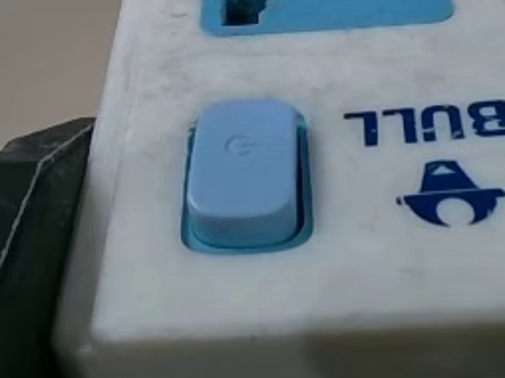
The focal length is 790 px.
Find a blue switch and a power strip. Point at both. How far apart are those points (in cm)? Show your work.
Blue switch: at (245, 182), depth ~ 7.1 cm
Power strip: at (358, 253), depth ~ 6.8 cm
Difference across the image ~ 1.2 cm
Depth difference = 7.1 - 6.8 = 0.3 cm
Distance = sqrt(difference across the image**2 + depth difference**2) = sqrt(1.2**2 + 0.3**2) = 1.2 cm
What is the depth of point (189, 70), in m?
0.090
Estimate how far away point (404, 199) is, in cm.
7.2
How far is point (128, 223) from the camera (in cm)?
7.3
